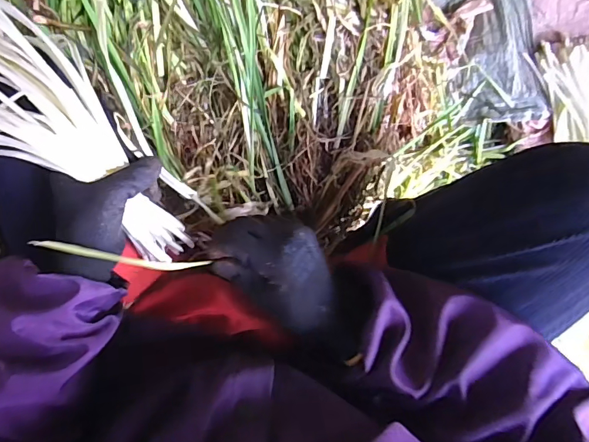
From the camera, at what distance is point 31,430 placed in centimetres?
28.4

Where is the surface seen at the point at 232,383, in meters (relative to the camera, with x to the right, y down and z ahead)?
(-0.047, 0.114, 0.311)

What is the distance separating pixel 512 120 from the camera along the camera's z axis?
753 mm

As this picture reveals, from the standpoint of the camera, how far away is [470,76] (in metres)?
0.74

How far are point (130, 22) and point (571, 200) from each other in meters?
0.44

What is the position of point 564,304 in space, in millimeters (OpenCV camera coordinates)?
(204, 62, 375)

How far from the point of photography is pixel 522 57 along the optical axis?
741 mm

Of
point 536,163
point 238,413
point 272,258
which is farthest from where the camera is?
point 536,163

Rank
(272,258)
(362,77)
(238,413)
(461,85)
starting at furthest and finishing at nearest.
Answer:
(461,85) → (362,77) → (272,258) → (238,413)

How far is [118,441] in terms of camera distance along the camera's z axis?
0.30 m

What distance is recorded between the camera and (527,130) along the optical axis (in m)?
0.77

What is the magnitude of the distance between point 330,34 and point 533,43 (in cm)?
47.0

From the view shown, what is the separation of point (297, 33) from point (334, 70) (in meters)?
0.06

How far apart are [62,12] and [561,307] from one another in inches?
21.14

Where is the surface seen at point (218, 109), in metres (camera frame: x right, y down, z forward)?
(-0.090, -0.129, 0.471)

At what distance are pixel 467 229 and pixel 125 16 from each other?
0.40m

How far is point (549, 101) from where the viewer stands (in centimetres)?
75.9

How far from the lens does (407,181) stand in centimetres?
72.8

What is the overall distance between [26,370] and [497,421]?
0.34m

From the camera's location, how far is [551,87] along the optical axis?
2.464ft

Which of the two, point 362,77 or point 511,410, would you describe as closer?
point 511,410

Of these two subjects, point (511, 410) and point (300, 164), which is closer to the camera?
point (511, 410)

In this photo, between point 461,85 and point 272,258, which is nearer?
point 272,258
